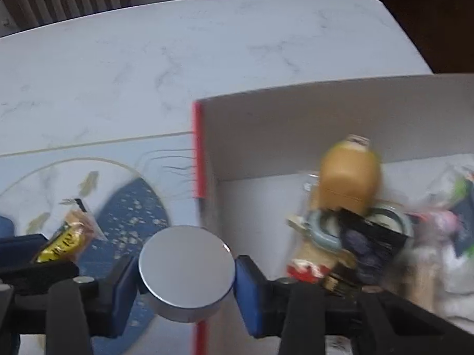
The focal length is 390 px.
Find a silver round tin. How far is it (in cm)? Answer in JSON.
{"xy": [185, 273], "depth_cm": 13.4}
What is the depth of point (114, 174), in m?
0.413
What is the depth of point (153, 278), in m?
0.132
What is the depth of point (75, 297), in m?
0.087
